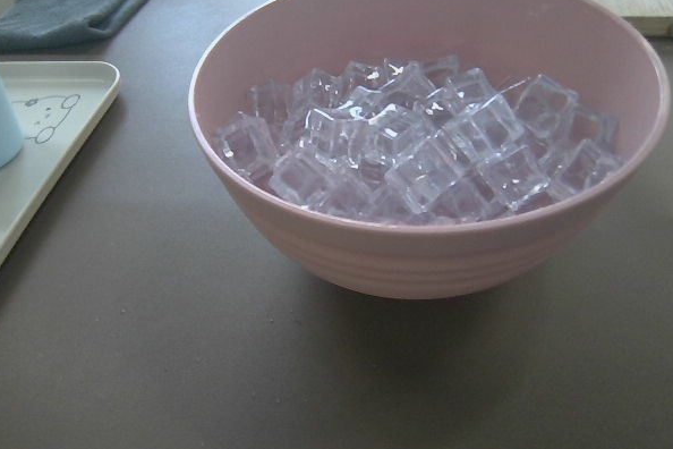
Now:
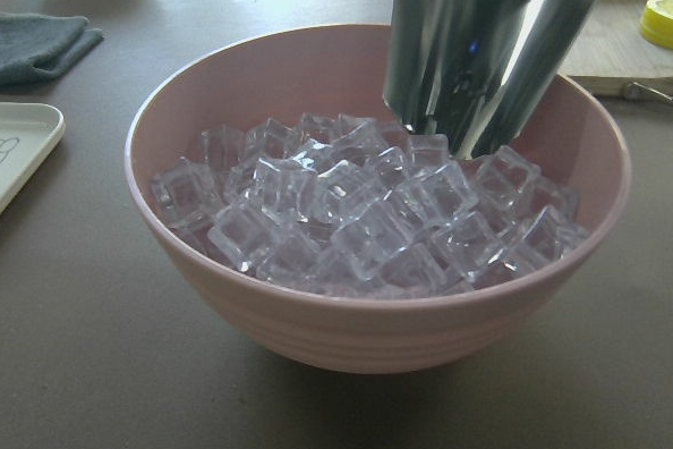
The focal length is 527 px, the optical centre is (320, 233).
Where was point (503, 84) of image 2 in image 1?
moved
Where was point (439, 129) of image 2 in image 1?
moved
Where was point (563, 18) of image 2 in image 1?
out of view
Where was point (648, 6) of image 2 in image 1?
out of view
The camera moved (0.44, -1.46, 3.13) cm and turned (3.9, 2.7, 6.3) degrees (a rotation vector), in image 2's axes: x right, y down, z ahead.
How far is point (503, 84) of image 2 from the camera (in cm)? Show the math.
Match in image 1: it moved, so can't triangulate
Depth ≈ 22.7 cm
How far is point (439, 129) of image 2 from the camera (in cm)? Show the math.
Match in image 1: it moved, so can't triangulate
Depth ≈ 25.0 cm
